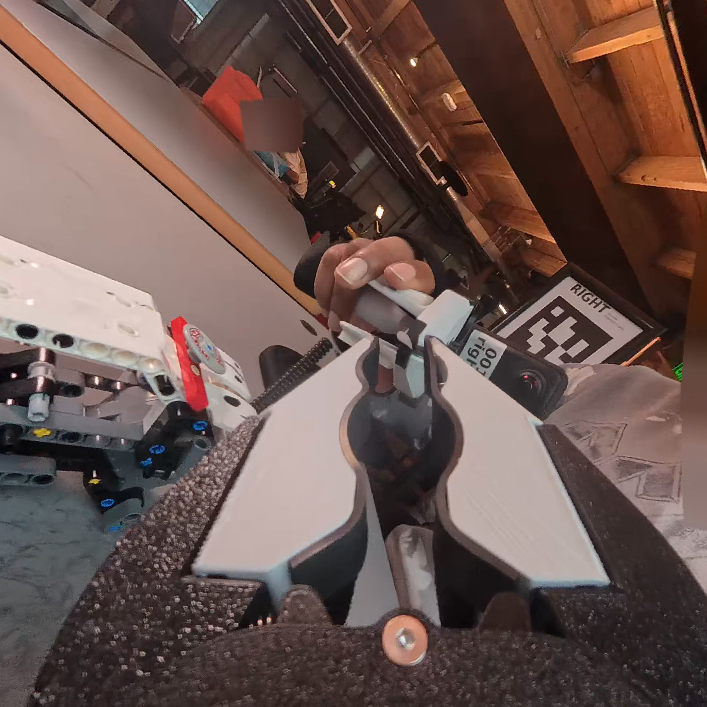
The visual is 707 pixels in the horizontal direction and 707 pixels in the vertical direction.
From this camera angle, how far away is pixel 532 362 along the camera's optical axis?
27.3 centimetres

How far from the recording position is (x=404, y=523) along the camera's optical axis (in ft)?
1.218

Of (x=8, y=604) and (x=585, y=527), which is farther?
(x=8, y=604)

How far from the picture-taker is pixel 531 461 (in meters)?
0.078

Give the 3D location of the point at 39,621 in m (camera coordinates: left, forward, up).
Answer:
(0.103, 0.141, -0.091)

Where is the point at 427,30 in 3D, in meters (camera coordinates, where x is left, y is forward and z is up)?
(-0.971, 5.164, 3.920)

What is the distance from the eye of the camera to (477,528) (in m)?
0.066

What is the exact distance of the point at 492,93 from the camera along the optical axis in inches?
142.54

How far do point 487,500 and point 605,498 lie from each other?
0.90 inches

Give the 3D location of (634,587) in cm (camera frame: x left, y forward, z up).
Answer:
(-4.4, 5.4, -3.6)

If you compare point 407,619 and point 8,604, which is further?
point 8,604

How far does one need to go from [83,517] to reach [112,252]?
261mm

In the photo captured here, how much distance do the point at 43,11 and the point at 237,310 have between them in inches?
23.89

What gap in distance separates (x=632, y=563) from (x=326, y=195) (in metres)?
4.202

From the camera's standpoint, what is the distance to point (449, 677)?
0.044 metres

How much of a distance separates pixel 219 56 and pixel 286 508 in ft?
22.050

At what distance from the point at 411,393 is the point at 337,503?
14.1 centimetres

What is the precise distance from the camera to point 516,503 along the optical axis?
0.069m

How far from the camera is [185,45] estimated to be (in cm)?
520.7

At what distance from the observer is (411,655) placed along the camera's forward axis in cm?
4.8
